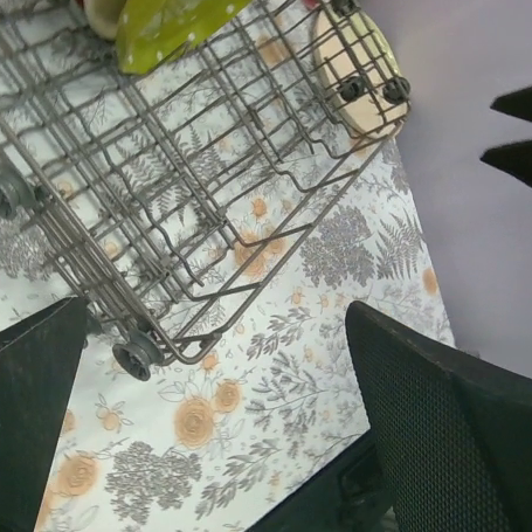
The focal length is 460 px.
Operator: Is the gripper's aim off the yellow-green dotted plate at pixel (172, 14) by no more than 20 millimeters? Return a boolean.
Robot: false
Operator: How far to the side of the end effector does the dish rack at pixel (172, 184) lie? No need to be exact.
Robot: Best guess: 40 millimeters left.
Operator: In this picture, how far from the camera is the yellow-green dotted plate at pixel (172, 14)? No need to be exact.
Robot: Estimated at 384 millimeters.
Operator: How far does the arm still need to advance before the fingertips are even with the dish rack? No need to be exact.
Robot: 235 millimeters.
